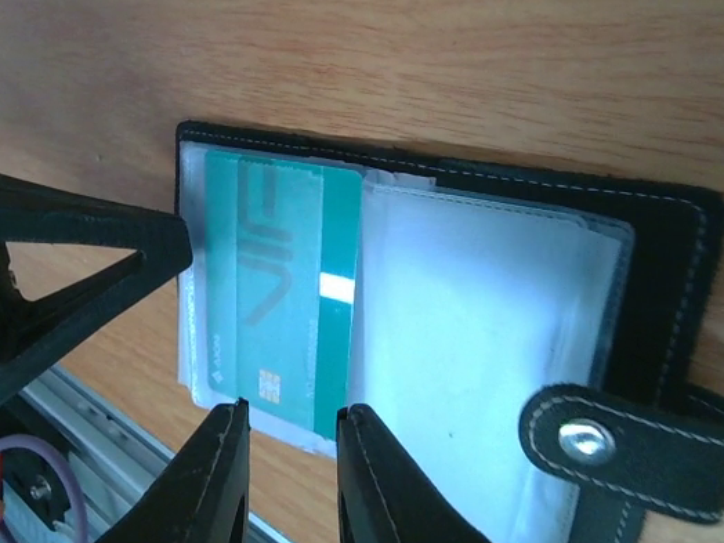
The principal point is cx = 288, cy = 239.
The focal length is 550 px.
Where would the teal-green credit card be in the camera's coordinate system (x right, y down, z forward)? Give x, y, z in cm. (-0.2, -0.3, 15.8)
